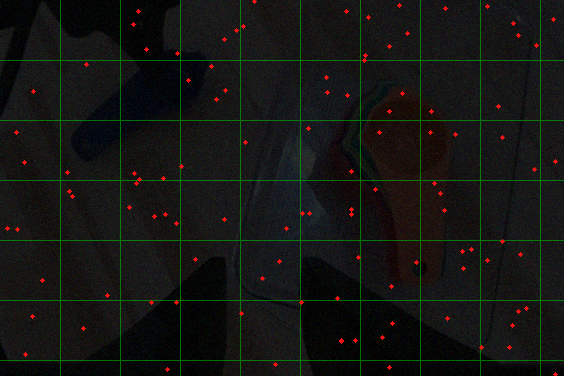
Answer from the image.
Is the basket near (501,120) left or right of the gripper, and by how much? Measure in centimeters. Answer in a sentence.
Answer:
Relative to the jaws, the side-to-side position of the basket near (501,120) is 23.6 cm to the right.
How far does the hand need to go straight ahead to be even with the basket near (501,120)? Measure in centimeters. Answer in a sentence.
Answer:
The approach-axis offset between the TCP and the basket near (501,120) is 29.2 cm.
